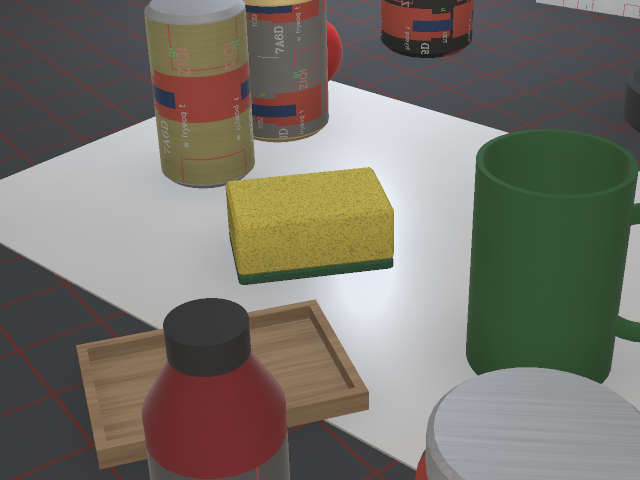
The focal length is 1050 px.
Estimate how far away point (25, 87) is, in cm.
90.1
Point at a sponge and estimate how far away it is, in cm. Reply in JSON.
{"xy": [309, 225], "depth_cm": 60.0}
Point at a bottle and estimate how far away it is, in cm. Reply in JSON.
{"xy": [214, 401], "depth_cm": 36.3}
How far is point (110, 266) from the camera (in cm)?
63.5
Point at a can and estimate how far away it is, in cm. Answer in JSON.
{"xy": [201, 90], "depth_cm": 68.3}
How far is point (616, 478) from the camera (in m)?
0.279
